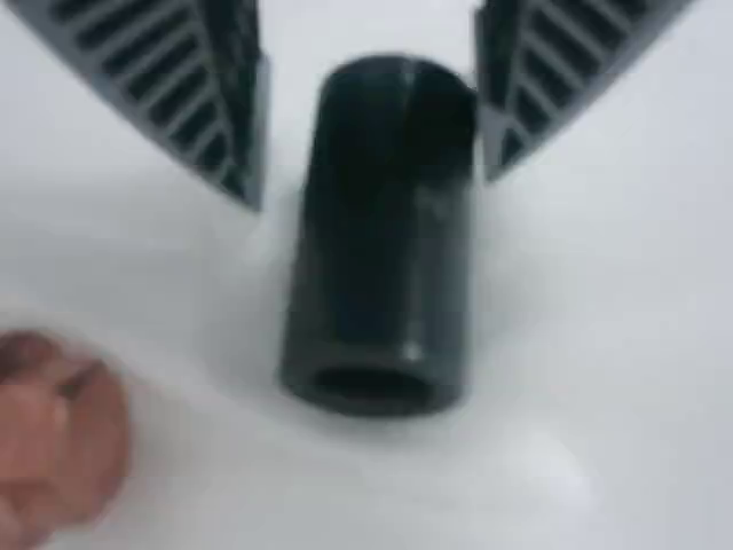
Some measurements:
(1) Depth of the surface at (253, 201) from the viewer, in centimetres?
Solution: Close to 10.1 cm.
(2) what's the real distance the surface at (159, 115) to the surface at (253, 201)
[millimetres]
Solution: Estimated: 27 mm.
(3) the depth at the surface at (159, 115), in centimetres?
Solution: 7.7 cm.
